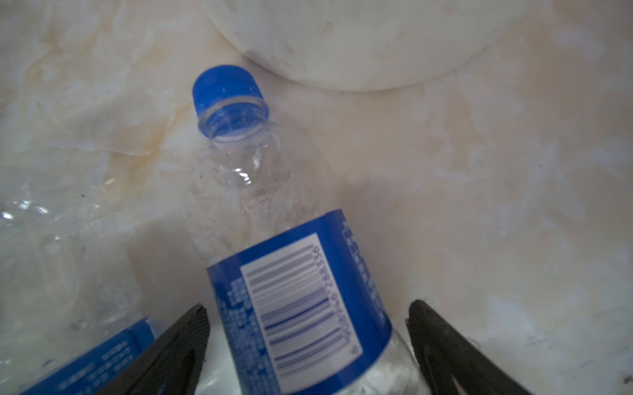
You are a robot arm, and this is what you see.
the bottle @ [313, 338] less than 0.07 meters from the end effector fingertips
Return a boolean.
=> true
